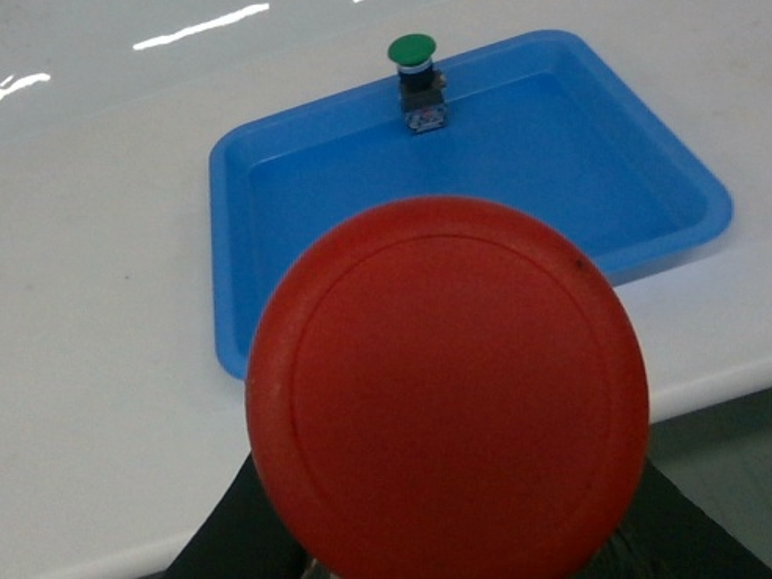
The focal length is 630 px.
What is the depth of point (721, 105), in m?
0.469
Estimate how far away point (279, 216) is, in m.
0.498
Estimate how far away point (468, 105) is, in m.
0.536
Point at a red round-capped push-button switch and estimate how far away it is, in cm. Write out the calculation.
Position in the image: (448, 382)
Edges: (246, 388), (647, 388)
Apparent size = 647 - 246 = 401 px
Real size ≈ 3.9 cm
Distance = focal length × real size / apparent size = 630 × 3.9 / 401 = 6.1 cm
